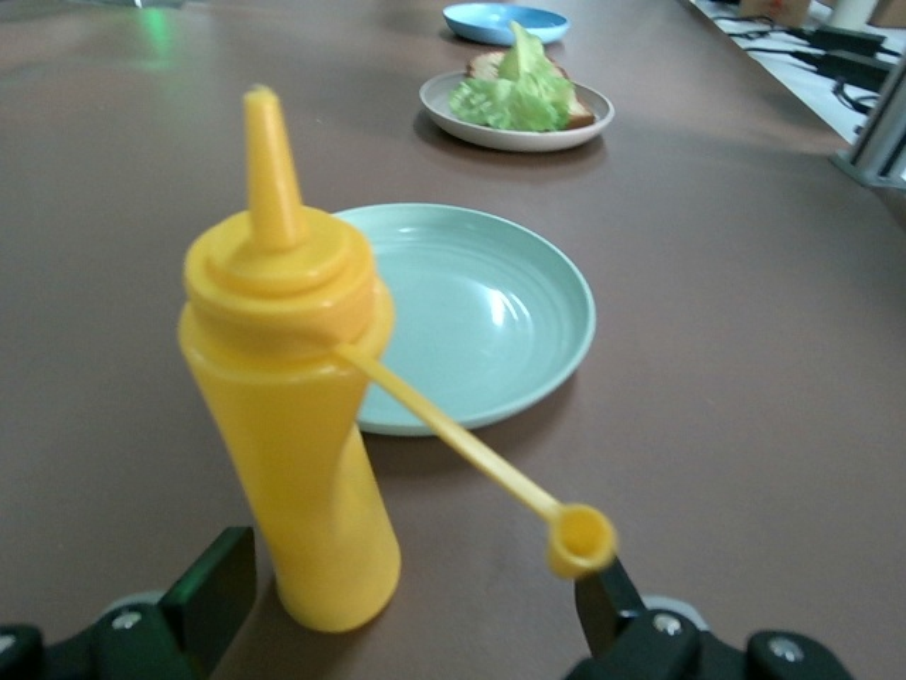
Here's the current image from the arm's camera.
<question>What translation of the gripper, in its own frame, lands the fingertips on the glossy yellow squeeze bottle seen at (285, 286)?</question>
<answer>Left: 21mm, up: 77mm, back: 56mm</answer>
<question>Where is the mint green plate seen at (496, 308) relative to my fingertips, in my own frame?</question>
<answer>Right: 36mm, up: 60mm, forward: 178mm</answer>
